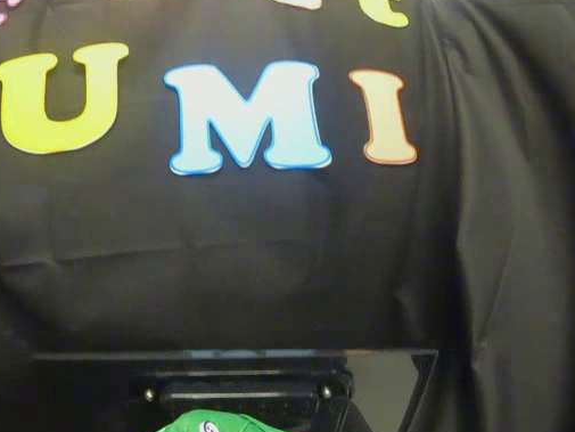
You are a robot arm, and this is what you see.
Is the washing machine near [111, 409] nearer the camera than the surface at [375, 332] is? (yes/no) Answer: Yes
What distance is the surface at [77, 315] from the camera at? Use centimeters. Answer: Somewhere near 74.4 centimeters.
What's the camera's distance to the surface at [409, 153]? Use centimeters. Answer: About 97.6 centimeters.
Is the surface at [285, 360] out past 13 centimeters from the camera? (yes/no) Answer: Yes
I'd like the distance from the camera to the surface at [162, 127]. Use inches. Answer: That's 31.9 inches.
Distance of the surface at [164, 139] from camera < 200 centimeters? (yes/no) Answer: Yes
